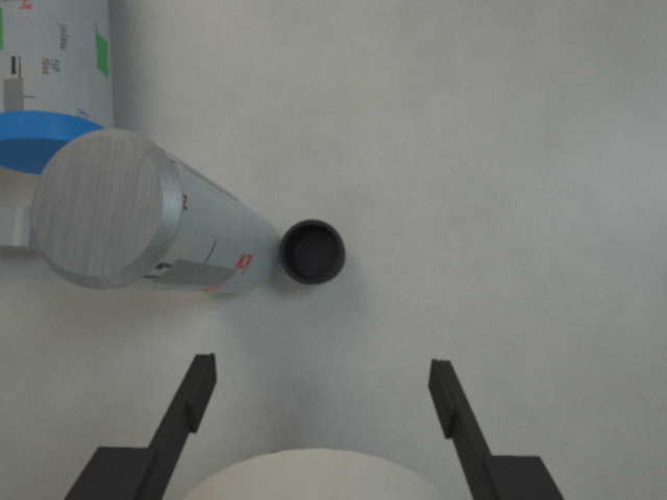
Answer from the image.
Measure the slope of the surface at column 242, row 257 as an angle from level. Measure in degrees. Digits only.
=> 90
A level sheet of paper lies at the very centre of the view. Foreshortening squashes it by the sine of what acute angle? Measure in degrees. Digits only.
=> 81
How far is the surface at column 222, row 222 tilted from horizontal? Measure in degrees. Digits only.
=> 90
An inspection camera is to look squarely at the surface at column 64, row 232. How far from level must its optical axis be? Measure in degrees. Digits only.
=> 90
